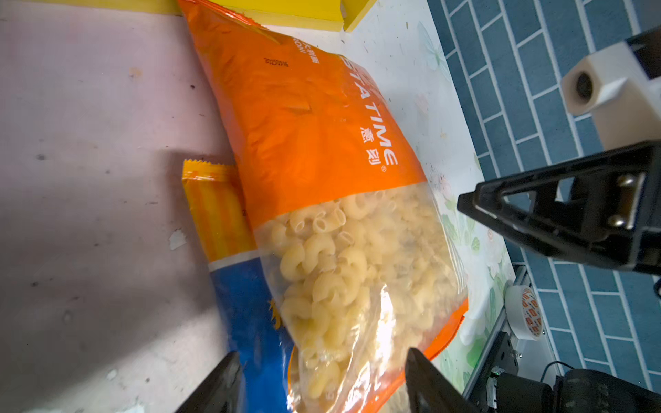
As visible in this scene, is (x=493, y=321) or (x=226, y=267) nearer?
(x=226, y=267)

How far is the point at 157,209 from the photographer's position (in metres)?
0.147

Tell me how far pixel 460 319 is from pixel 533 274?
47.1 cm

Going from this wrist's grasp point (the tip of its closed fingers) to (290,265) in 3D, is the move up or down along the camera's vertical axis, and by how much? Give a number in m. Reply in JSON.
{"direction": "up", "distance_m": 0.030}

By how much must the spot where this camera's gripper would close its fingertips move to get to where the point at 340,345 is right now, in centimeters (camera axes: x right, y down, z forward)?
(1.1, 1.1, 3.4)

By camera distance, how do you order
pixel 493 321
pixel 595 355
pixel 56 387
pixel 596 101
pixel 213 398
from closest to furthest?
pixel 213 398 < pixel 56 387 < pixel 596 101 < pixel 493 321 < pixel 595 355

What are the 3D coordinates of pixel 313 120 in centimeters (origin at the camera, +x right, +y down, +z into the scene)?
(-0.5, -6.4, 15.1)

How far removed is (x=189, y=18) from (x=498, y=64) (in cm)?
55.2

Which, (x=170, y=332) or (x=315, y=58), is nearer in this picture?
(x=170, y=332)

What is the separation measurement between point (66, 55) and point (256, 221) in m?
0.141

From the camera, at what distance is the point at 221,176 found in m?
0.155

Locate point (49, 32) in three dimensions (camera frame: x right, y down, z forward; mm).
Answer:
(-153, -103, 132)

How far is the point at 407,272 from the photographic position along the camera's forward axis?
17.0 cm

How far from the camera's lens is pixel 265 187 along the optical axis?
132mm

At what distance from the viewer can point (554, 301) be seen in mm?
518

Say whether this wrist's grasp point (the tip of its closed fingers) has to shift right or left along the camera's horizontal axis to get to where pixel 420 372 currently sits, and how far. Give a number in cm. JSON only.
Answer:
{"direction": "right", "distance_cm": 3.5}

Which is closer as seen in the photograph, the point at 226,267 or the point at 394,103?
the point at 226,267

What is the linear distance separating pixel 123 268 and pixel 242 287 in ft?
0.227

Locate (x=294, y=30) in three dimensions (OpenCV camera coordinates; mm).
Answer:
(-28, -186, 236)

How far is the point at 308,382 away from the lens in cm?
12.3

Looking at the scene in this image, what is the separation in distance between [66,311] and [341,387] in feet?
0.483

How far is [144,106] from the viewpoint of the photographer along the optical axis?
15.2cm

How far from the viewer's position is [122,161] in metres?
0.141

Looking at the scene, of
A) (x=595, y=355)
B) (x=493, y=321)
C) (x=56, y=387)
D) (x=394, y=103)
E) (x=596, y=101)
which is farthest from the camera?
(x=595, y=355)

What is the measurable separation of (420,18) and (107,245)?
549 mm

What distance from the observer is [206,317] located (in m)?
0.154

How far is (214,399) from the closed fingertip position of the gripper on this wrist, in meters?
0.040
